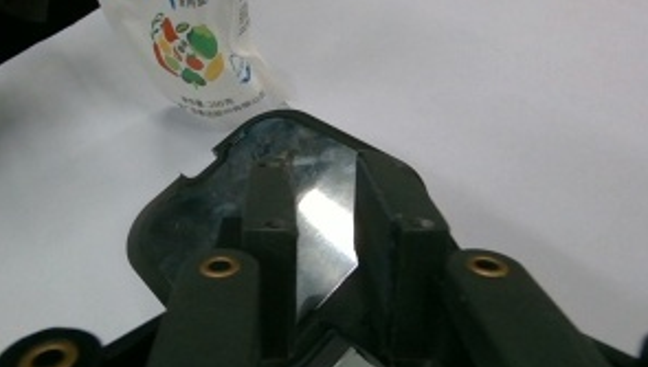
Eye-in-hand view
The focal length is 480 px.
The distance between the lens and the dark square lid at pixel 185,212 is 141 mm.
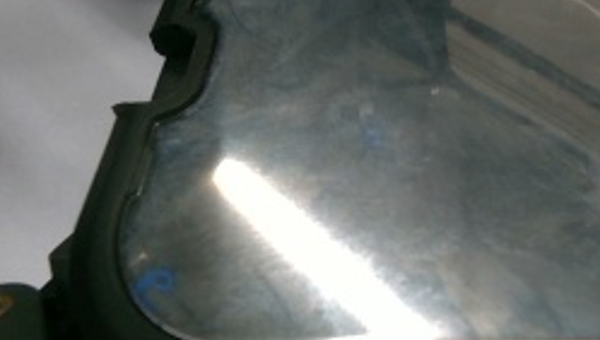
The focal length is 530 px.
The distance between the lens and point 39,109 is 188 mm.
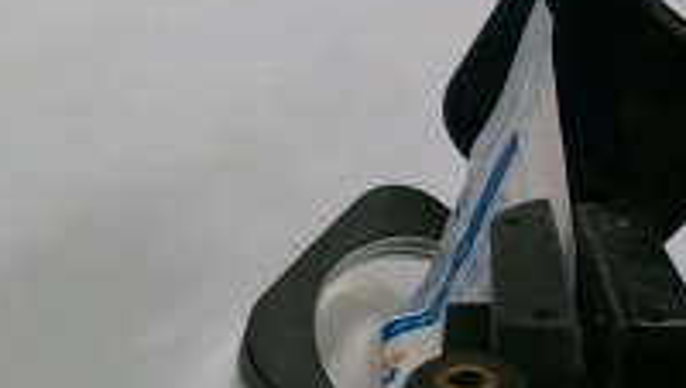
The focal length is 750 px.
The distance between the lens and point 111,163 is 289 mm.
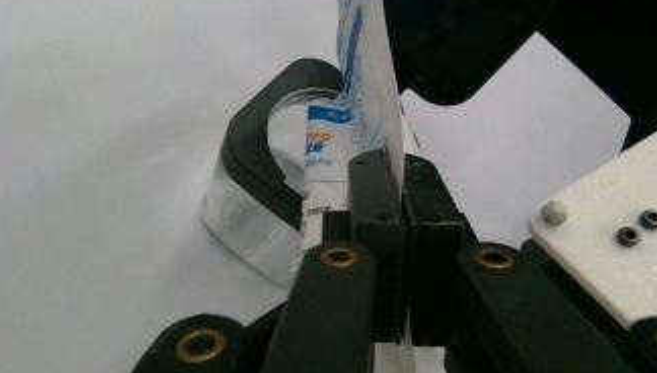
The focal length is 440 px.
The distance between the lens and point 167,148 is 245 mm.
